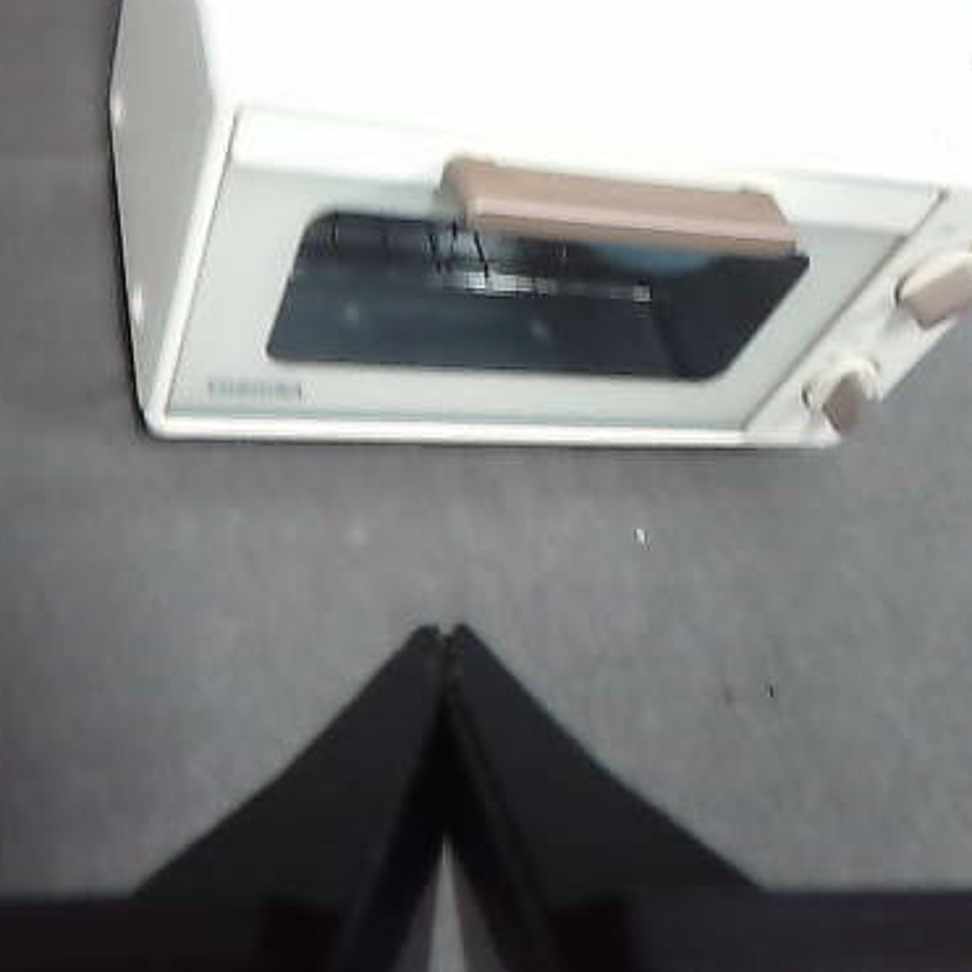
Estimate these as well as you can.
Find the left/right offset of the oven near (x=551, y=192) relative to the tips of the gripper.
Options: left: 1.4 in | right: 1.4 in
right: 1.4 in
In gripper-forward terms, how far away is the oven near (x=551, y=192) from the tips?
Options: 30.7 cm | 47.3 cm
30.7 cm
